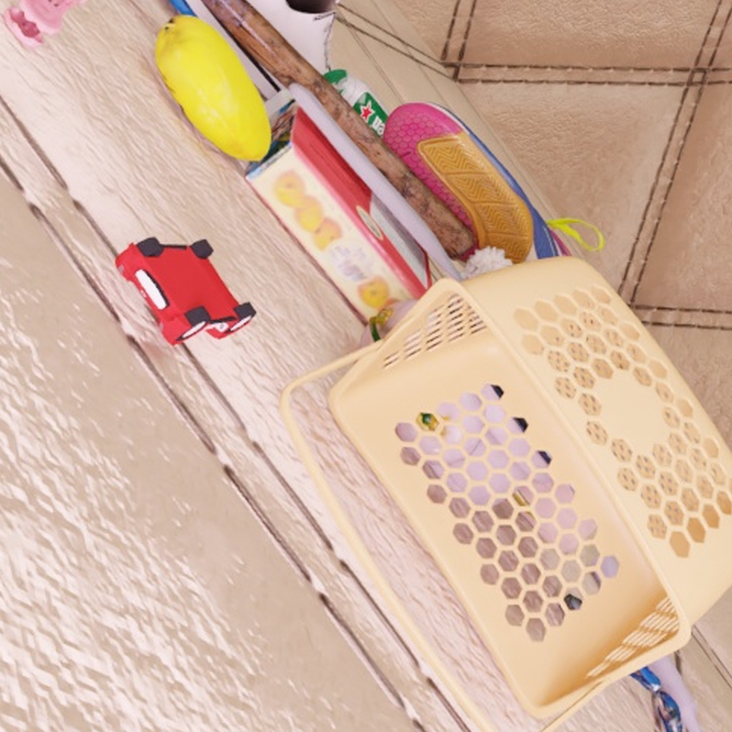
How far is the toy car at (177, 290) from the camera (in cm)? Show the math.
Opposite edges: (153, 237), (221, 338)
Real span across the line of sight ~ 4.8 cm
Span in pixels = sqrt((221 - 153)**2 + (338 - 237)**2) = 122 px
Focal length ~ 1390 px
Depth = focal length * real span / span in pixels = 1390 * 4.8 / 122 = 54.7 cm
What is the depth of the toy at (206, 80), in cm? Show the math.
Opposite edges: (166, 22), (261, 160)
Real span across the line of sight ~ 9.6 cm
Span in pixels = sqrt((261 - 166)**2 + (160 - 22)**2) = 168 px
Depth = focal length * real span / span in pixels = 1390 * 9.6 / 168 = 79.4 cm
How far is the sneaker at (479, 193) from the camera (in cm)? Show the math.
Opposite edges: (390, 111), (568, 256)
Real span across the line of sight ~ 16.4 cm
Span in pixels = sqrt((568 - 390)**2 + (256 - 111)**2) = 230 px
Depth = focal length * real span / span in pixels = 1390 * 16.4 / 230 = 99.1 cm
